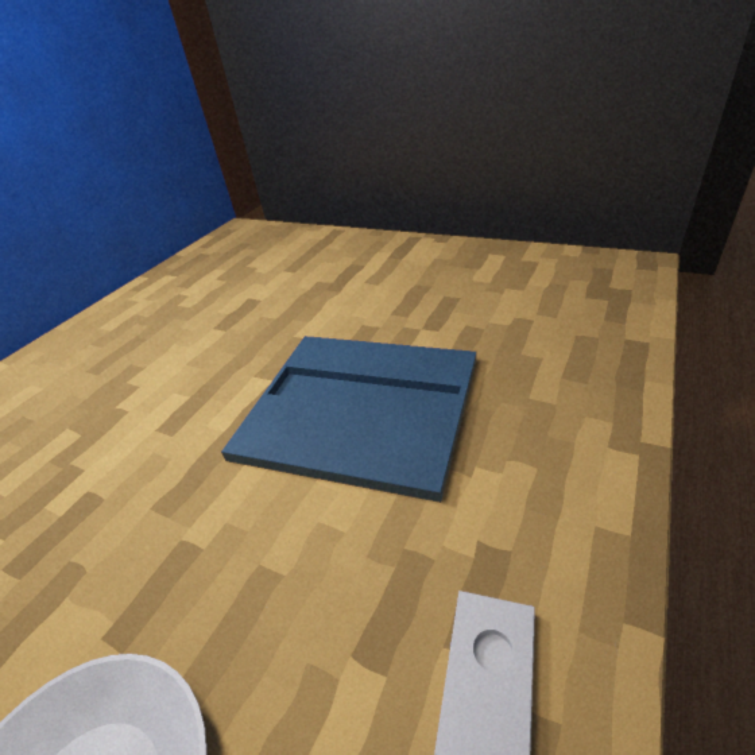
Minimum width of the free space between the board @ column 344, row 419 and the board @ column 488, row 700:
7.7 cm
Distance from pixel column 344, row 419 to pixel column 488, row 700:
24.7 cm
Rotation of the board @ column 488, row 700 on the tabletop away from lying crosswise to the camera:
74 degrees
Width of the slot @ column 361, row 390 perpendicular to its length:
4.6 cm
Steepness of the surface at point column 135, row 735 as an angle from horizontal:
2 degrees
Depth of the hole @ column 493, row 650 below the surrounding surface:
0.7 cm
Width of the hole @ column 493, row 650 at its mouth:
2.4 cm
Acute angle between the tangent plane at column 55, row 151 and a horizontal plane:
90 degrees
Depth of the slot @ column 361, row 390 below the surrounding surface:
1.1 cm
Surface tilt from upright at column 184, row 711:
54 degrees
